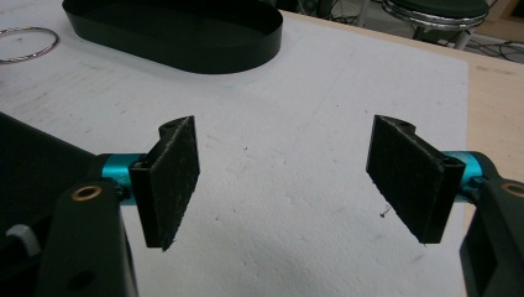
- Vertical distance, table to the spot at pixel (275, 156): 0.0 cm.
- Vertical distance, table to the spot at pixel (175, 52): 2.0 cm.
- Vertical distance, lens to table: 15.0 cm.
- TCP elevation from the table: 6.5 cm.
